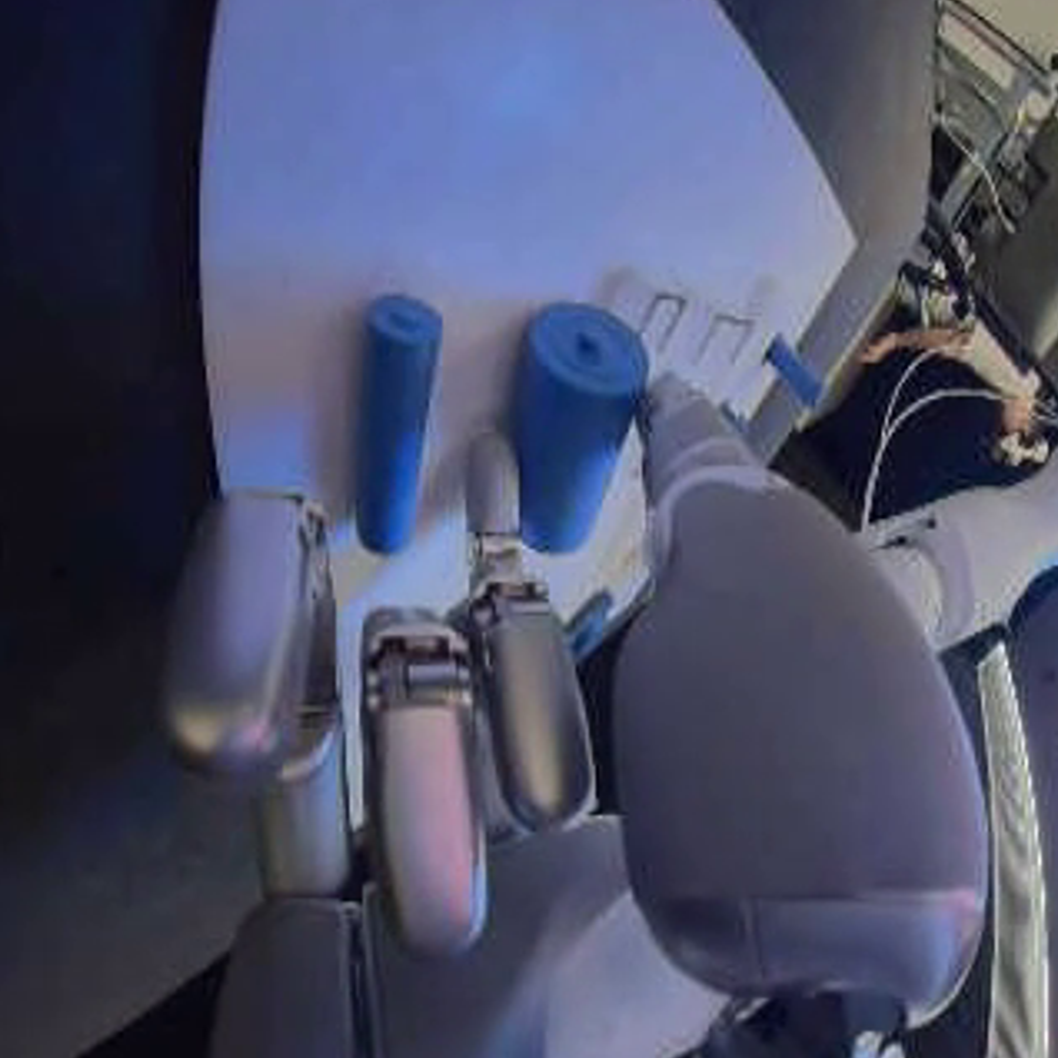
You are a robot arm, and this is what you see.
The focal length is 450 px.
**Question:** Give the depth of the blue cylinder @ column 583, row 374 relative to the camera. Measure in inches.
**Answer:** 4.3 in

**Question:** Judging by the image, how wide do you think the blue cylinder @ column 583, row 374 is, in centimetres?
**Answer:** 3.0 cm

